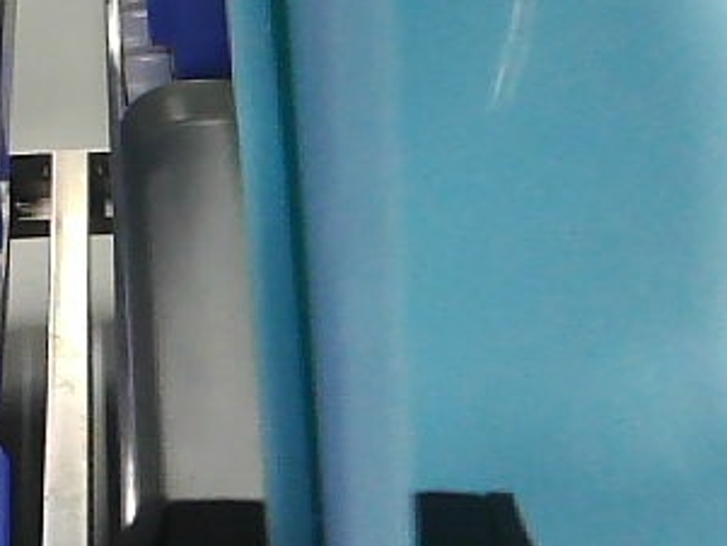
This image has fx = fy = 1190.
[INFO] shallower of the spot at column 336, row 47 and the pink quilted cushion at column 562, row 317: Can't see any pink quilted cushion
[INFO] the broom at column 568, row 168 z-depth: Not in this picture
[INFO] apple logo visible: False
[INFO] nearer to lens (the spot at column 155, row 264 / the spot at column 484, row 13): The spot at column 484, row 13
[INFO] pixel of the pale cyan blue bin: column 718, row 184
